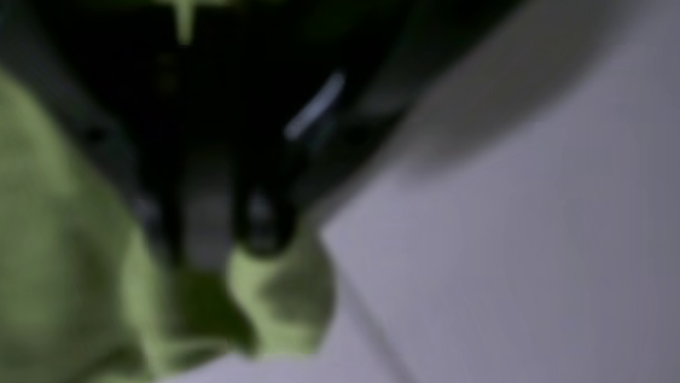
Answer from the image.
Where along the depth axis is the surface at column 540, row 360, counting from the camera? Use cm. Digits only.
15.8

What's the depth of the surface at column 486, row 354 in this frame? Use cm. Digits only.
15.9

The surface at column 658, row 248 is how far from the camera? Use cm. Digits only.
15.2

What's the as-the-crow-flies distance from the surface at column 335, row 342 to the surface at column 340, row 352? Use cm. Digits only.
0.3

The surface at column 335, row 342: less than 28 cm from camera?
yes

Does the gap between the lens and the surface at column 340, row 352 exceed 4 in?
yes

